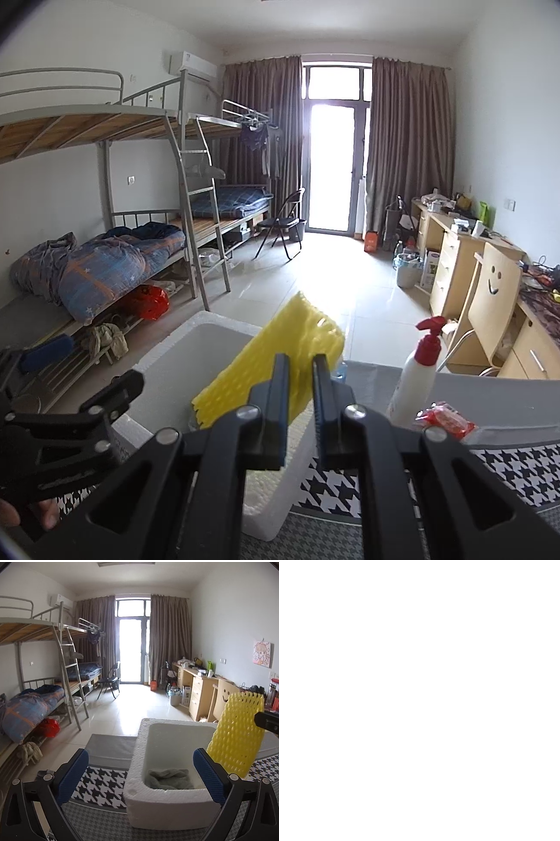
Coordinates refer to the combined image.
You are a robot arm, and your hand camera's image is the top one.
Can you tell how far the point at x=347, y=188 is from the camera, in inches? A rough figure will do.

~138 in

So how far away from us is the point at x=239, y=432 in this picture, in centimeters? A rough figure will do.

~6 cm

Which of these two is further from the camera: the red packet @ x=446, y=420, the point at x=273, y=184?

the point at x=273, y=184

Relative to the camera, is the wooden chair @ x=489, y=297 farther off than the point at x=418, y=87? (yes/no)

no

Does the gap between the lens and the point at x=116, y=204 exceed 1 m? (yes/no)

yes

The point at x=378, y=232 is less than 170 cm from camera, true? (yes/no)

no

